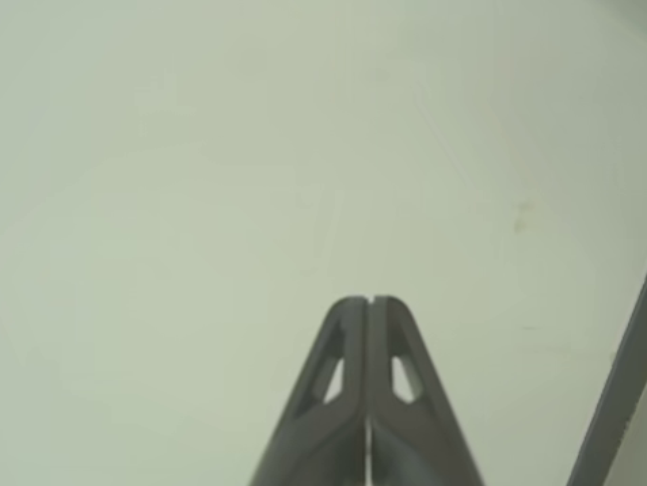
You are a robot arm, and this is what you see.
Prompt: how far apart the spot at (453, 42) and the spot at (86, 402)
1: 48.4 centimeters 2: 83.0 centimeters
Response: 1: 48.4 centimeters

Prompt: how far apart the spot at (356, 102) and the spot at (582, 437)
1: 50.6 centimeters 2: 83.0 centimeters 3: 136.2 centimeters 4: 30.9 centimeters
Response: 1: 50.6 centimeters

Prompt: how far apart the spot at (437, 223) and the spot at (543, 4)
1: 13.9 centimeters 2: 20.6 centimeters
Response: 2: 20.6 centimeters

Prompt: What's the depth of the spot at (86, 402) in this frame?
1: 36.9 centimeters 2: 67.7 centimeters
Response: 2: 67.7 centimeters

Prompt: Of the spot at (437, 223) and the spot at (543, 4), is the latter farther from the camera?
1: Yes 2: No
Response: 2: No

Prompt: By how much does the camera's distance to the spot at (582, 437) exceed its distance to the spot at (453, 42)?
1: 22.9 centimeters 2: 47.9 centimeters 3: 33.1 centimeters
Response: 1: 22.9 centimeters

